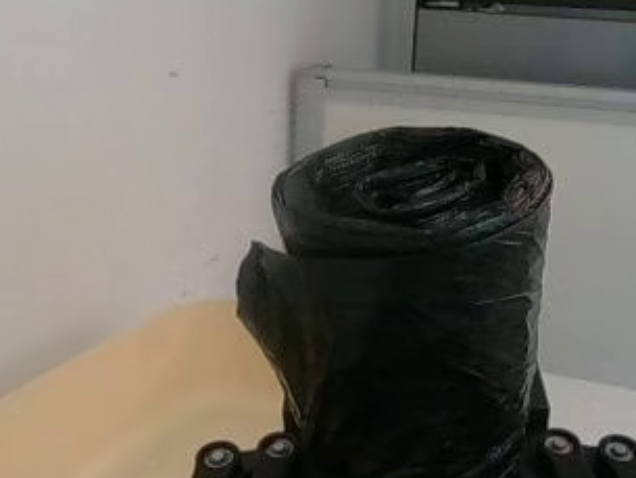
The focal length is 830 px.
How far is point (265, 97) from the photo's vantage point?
0.78m

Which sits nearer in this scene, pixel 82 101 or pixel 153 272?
pixel 82 101

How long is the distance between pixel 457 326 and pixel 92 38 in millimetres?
491

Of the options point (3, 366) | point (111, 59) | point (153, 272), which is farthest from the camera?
point (153, 272)

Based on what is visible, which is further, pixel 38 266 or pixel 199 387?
pixel 199 387

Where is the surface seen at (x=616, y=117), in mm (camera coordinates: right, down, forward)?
(268, -109, 727)

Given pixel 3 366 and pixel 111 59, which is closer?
pixel 3 366

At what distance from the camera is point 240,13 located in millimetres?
721

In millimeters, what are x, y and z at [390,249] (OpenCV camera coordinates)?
(11, 2, 121)

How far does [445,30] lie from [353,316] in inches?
36.93

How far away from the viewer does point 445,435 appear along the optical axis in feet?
0.45

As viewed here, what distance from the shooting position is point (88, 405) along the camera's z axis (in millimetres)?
510

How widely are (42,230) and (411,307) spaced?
18.10 inches

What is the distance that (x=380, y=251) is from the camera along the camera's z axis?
4.78 inches

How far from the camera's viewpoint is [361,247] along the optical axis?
4.83 inches

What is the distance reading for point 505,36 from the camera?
0.99 m

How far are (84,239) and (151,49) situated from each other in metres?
0.15

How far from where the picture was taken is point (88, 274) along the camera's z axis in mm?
590

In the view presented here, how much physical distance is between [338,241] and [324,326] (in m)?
0.01

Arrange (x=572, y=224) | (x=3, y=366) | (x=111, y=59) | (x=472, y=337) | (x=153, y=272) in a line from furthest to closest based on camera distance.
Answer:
1. (x=572, y=224)
2. (x=153, y=272)
3. (x=111, y=59)
4. (x=3, y=366)
5. (x=472, y=337)

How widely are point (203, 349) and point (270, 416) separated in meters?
0.07

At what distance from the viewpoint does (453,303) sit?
12.4 centimetres

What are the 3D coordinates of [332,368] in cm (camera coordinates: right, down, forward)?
(0.3, 2.1, 13.4)
